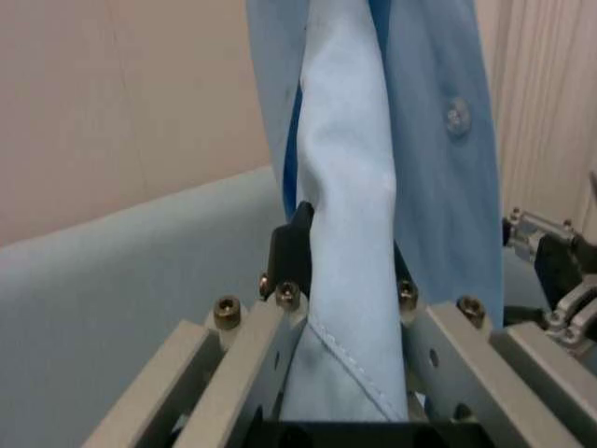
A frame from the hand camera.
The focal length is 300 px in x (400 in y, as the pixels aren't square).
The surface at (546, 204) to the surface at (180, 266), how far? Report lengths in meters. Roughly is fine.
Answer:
About 1.11 m
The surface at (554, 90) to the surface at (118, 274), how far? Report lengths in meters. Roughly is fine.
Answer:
About 1.18 m
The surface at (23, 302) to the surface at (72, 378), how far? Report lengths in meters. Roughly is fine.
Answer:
About 0.12 m
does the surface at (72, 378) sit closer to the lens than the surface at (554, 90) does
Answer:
Yes
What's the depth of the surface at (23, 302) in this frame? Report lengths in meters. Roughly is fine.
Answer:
About 0.47 m
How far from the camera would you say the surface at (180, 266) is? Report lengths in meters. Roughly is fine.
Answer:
About 0.58 m
